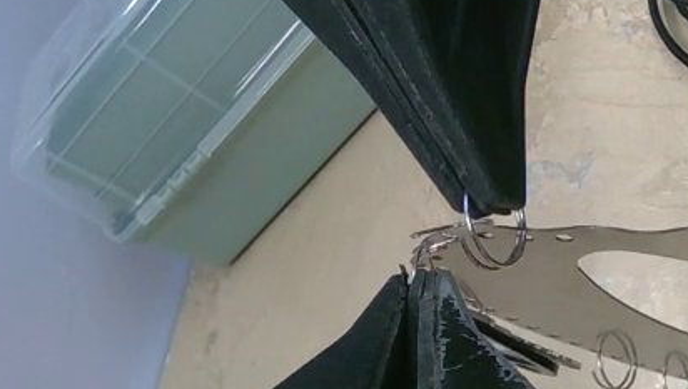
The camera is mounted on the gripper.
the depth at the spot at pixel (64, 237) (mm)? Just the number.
742

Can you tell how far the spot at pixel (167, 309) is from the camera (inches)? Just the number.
31.1

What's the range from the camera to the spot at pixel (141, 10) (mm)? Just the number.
569

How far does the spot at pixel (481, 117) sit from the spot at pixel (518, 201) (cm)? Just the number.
2.1

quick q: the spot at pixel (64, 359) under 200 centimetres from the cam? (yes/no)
yes

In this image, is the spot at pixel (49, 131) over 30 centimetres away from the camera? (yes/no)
yes

